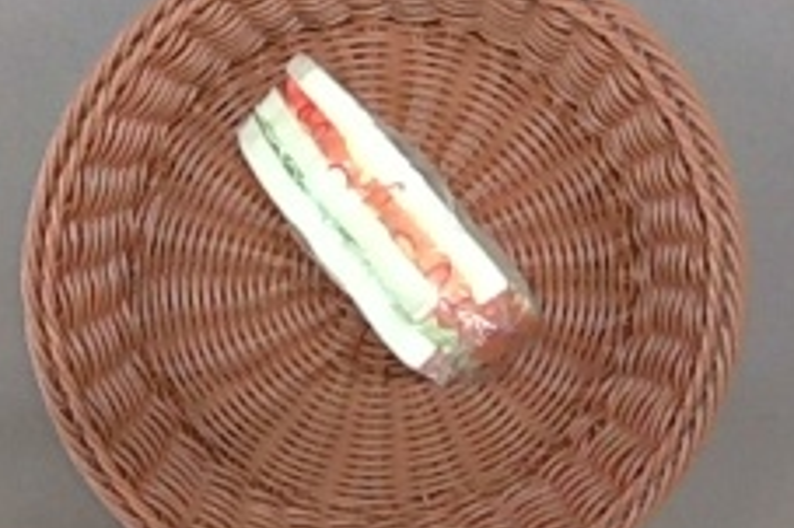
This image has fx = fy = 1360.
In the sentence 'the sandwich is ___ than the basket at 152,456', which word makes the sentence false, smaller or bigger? bigger
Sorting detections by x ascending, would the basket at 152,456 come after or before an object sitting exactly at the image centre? before
